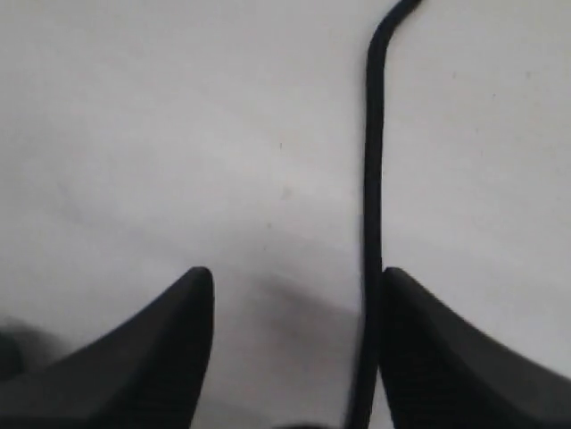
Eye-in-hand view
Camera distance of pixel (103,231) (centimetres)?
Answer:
17.8 centimetres.
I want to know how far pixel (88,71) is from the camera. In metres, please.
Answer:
0.186 metres.
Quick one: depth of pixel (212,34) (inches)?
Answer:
7.4 inches.
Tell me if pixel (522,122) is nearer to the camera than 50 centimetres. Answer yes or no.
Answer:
Yes.
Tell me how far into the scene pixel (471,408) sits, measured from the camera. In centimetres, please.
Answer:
6.4 centimetres.
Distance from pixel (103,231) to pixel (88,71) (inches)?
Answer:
2.7 inches.
